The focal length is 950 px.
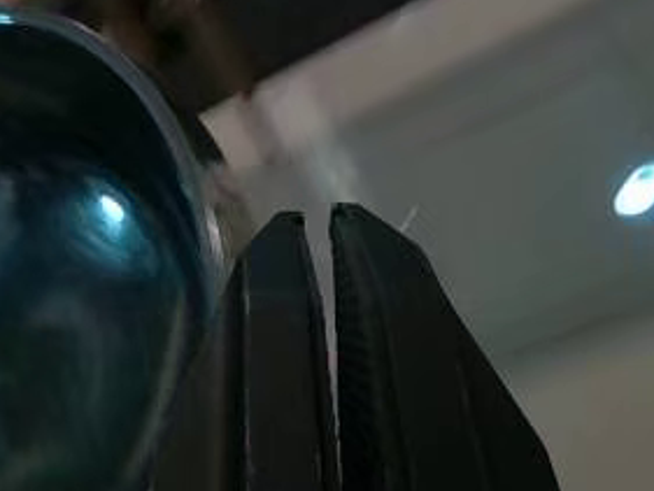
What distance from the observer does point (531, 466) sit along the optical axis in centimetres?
8.2

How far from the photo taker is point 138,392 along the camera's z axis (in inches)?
7.47

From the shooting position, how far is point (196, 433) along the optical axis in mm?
74

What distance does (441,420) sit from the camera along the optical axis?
0.078m

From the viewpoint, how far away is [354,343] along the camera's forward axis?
0.085 m

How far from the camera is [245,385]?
78 mm

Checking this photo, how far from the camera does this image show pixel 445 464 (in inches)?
3.00

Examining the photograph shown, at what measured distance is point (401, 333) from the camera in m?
0.084
